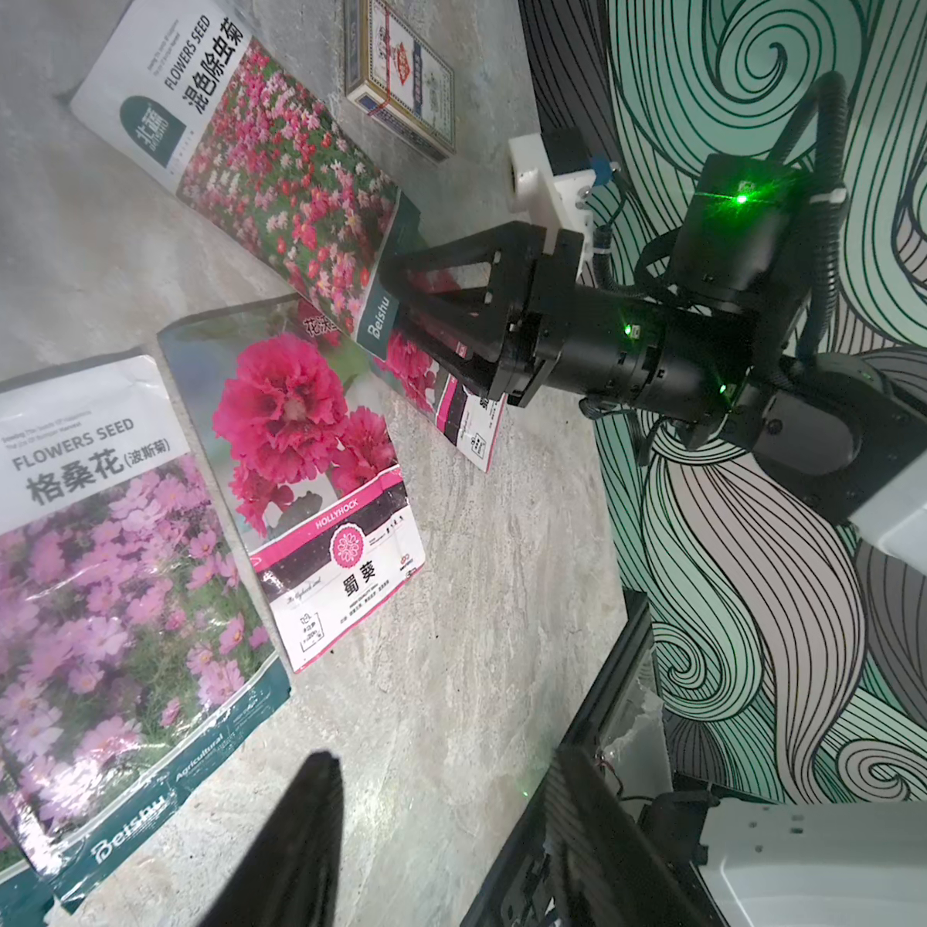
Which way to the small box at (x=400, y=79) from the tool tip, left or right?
left
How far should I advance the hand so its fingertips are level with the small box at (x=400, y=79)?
~33.9 cm
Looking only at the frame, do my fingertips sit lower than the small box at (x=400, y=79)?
yes
